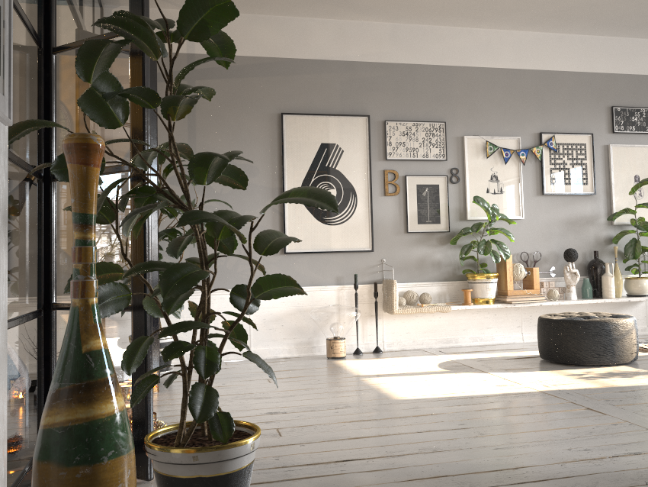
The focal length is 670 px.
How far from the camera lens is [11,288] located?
94.3 inches

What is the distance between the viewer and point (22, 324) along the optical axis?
256 cm

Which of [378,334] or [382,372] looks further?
[378,334]

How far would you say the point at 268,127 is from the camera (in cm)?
589

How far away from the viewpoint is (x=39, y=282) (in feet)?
9.45

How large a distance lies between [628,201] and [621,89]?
1132 millimetres

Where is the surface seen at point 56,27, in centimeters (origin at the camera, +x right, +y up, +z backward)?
(-116, 94, -294)

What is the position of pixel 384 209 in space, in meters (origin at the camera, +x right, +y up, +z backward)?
(0.55, 0.31, -6.10)

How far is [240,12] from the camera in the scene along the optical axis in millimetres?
5846

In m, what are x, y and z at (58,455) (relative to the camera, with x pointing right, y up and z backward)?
(-0.54, -0.43, -1.42)

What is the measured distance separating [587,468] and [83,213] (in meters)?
2.11

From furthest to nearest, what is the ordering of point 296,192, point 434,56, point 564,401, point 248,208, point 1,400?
point 434,56
point 248,208
point 564,401
point 296,192
point 1,400

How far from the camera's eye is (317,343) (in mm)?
5932

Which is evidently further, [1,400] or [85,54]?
[85,54]

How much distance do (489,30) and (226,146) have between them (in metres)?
2.77

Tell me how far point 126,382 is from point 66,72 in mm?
1335

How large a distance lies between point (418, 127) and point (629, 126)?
226 centimetres

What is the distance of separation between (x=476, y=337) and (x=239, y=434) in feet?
14.3

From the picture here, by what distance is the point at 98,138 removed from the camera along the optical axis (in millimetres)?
1515

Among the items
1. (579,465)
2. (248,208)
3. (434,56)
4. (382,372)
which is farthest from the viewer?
(434,56)

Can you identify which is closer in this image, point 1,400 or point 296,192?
point 1,400

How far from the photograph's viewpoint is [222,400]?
4121 millimetres

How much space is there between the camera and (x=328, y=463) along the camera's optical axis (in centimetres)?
279
